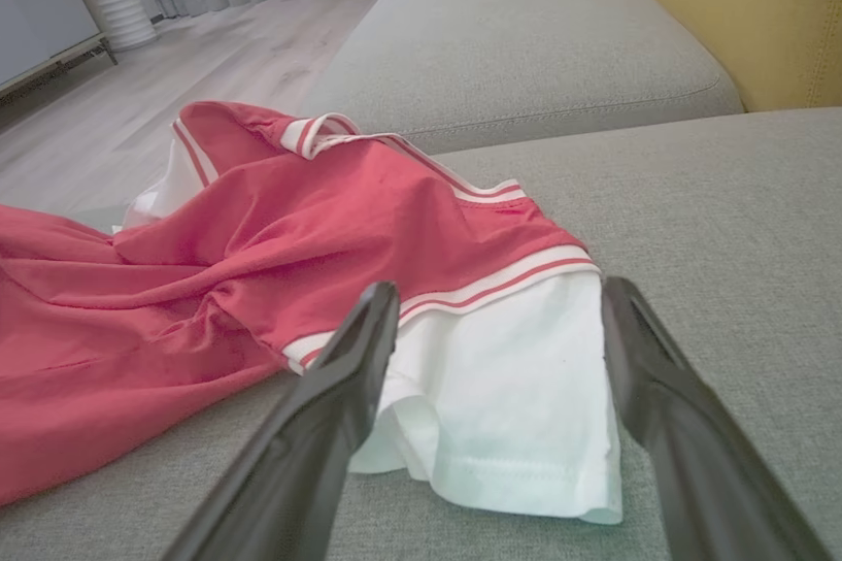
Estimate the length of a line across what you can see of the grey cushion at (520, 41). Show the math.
Physical size: about 49.5 cm
Edge pixels: (328, 67), (676, 21)
Size in pixels = sqrt((676 - 328)^2 + (67 - 21)^2) = 351 px
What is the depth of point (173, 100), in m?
1.948
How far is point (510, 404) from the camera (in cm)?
20.4
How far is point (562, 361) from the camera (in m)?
0.219
